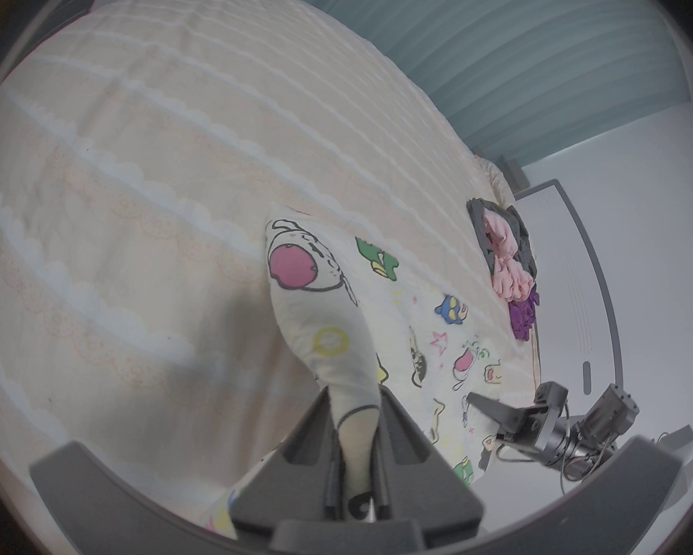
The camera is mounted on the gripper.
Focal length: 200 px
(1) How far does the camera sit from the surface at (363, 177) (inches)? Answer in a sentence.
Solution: From where the picture was taken, the surface at (363, 177) is about 8.9 inches away.
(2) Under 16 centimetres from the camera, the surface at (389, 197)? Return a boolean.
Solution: False
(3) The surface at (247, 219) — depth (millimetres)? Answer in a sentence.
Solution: The surface at (247, 219) appears at a camera distance of 131 millimetres.
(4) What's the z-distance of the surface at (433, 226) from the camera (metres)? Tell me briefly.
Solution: The depth of the surface at (433, 226) is 0.300 metres.
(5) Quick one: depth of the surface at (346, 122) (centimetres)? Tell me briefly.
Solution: The surface at (346, 122) sits 24.0 centimetres from the camera.
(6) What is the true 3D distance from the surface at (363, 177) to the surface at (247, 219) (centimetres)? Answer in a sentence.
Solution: The direct distance between the surface at (363, 177) and the surface at (247, 219) works out to 15.1 centimetres.
